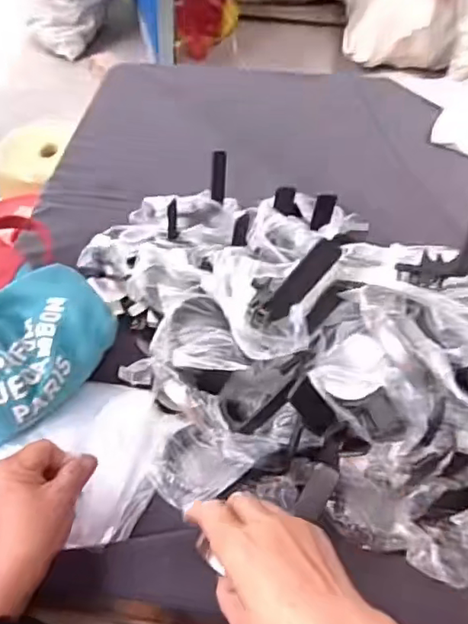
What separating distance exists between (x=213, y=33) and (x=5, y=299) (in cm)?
235.7

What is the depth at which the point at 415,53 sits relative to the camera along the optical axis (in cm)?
227.4

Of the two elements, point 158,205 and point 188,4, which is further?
point 188,4

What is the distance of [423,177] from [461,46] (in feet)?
4.668

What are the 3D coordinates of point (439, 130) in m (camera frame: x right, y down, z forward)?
(0.310, -0.273, 0.964)

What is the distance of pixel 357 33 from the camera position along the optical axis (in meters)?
2.299

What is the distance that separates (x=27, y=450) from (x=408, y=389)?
0.942 feet

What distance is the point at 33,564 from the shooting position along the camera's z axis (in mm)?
355

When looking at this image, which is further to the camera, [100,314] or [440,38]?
[440,38]

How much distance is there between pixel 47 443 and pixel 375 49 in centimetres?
225.4

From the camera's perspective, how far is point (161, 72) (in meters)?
1.116

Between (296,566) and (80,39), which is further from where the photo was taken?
(80,39)

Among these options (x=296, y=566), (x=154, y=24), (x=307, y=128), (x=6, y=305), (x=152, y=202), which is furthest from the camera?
(x=154, y=24)

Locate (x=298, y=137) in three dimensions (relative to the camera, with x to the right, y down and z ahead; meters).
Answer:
(0.088, -0.251, 0.893)

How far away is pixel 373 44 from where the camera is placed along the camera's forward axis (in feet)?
7.559

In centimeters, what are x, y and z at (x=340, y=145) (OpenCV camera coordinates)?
(15.0, -24.0, 90.2)

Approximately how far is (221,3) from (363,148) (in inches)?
74.79

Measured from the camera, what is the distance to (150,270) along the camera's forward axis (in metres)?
0.593

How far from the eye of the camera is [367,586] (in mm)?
440

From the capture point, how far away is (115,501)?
45.7 centimetres

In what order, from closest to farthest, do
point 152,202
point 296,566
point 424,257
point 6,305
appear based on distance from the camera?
1. point 296,566
2. point 424,257
3. point 6,305
4. point 152,202

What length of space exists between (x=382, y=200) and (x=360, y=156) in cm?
10.7

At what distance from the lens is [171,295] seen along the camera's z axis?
53.4cm
